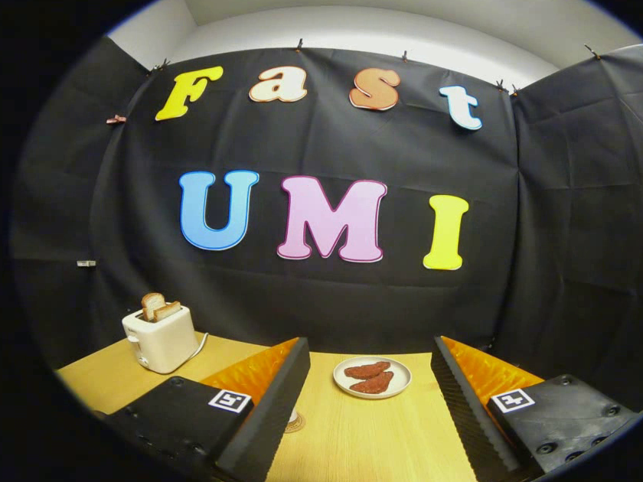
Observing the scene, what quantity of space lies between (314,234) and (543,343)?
38.15 inches

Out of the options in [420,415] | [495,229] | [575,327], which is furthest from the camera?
[495,229]

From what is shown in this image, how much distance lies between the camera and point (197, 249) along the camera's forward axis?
83.3 cm

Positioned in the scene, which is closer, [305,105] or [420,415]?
[420,415]

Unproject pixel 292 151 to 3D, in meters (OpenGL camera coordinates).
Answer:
(-0.111, 0.347, -0.813)

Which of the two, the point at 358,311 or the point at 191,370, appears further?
the point at 358,311

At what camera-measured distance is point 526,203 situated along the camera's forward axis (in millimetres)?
774

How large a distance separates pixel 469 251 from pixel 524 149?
628 millimetres

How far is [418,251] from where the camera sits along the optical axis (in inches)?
31.52

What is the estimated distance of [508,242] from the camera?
79.7cm

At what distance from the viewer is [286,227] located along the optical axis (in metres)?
0.813

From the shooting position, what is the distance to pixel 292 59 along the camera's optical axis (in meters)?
0.819

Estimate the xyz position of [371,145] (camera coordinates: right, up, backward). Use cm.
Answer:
(16.2, 38.2, -80.5)

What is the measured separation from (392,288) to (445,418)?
0.518 meters

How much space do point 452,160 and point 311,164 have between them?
52.3 cm

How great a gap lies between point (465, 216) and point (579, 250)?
1.557 feet

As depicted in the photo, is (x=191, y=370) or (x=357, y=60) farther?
(x=357, y=60)

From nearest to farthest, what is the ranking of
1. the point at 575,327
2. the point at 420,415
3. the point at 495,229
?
the point at 420,415 → the point at 575,327 → the point at 495,229

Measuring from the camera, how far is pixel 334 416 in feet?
1.234

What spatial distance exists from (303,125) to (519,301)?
113.7 cm

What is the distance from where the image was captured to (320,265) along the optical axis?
80.9 centimetres

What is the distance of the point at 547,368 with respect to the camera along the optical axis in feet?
1.689

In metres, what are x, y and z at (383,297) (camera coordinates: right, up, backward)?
(0.200, -0.221, -0.803)
